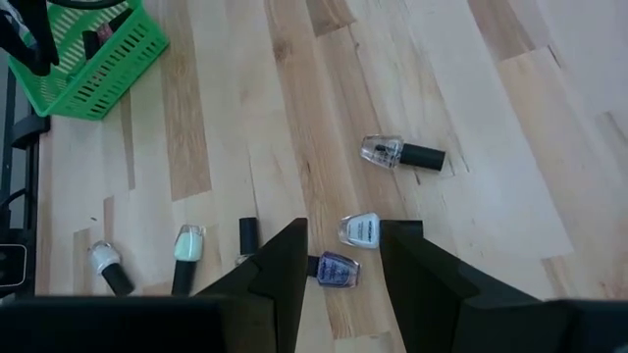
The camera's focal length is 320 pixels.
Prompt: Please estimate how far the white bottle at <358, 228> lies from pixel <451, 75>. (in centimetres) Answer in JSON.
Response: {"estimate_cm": 14.6}

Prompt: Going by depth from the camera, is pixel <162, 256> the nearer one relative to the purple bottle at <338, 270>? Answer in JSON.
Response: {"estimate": false}

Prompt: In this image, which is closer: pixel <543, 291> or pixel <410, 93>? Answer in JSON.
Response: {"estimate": "pixel <543, 291>"}

